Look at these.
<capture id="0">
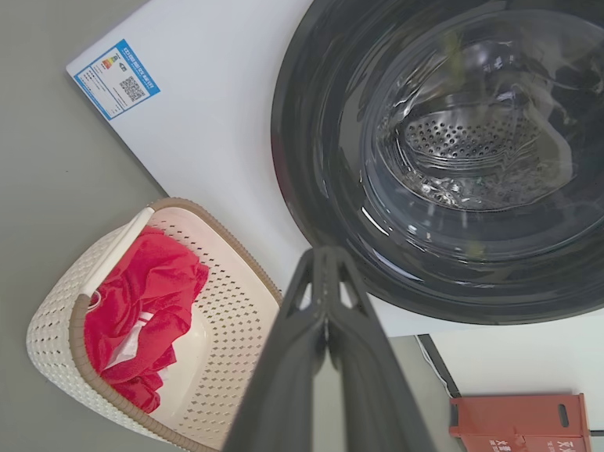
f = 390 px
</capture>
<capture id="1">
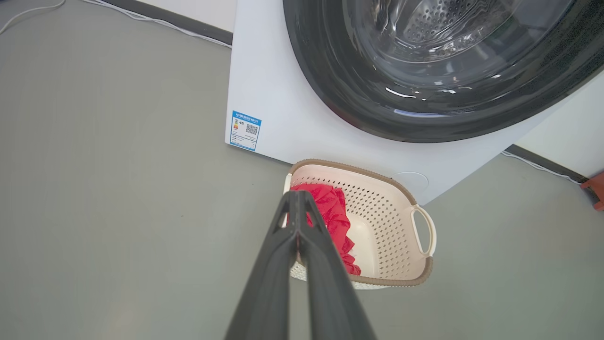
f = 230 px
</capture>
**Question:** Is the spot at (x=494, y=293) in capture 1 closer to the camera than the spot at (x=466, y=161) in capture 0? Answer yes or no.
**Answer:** No

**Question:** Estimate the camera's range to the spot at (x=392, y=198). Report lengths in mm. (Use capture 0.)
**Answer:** 492

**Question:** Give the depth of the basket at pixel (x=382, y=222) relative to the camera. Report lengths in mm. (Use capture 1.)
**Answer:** 570

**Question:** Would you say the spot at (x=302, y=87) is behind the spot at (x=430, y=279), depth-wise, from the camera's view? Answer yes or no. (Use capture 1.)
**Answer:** No

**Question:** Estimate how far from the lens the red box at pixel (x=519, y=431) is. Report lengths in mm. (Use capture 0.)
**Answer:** 1313

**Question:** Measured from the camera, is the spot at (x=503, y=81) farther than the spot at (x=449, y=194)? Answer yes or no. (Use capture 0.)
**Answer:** No

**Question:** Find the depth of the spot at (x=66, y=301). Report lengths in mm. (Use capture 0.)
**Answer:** 383

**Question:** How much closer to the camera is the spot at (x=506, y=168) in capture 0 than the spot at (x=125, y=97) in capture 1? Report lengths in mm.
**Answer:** 185

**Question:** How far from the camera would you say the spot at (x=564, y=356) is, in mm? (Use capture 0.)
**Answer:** 1180

